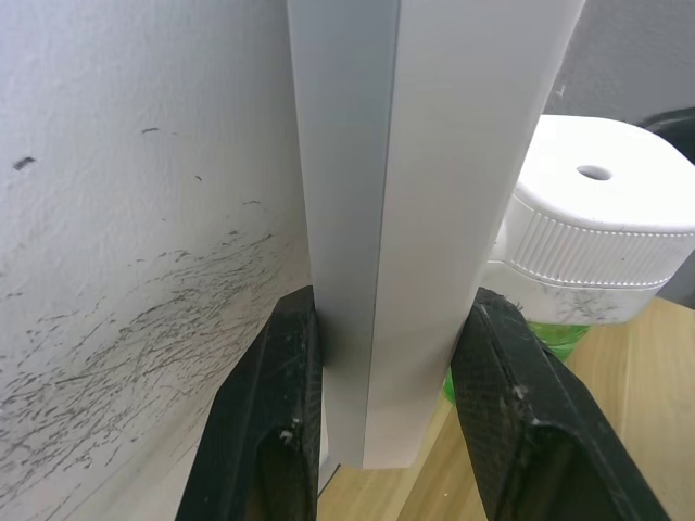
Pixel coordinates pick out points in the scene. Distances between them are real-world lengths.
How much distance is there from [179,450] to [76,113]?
0.110 metres

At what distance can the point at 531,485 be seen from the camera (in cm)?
6.2

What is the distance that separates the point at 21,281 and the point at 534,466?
0.282 feet

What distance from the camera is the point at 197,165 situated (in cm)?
9.2

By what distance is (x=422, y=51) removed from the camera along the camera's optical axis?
4.8 centimetres

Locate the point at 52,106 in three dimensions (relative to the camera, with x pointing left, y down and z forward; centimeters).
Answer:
(4.5, -2.3, 6.5)

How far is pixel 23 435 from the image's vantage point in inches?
3.41

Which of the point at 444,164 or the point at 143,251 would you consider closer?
the point at 444,164

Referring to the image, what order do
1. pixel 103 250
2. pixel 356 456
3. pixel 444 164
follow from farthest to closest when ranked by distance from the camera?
pixel 356 456
pixel 103 250
pixel 444 164

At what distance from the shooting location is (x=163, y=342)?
4.20 inches

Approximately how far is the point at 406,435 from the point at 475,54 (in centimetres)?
8.9

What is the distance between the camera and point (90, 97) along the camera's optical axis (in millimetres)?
69

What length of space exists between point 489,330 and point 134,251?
7.0 cm

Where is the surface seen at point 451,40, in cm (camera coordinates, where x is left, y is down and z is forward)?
(-1.2, -2.4, 4.7)

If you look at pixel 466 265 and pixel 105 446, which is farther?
pixel 105 446

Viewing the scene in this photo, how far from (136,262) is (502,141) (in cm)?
7.4

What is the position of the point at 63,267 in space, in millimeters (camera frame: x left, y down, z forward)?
(51, 1, 76)

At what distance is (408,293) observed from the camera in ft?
0.228

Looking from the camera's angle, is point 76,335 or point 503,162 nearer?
point 503,162

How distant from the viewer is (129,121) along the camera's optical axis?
0.249ft

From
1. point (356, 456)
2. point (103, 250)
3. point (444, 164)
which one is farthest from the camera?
point (356, 456)

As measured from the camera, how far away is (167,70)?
0.257ft

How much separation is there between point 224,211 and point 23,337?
47 mm
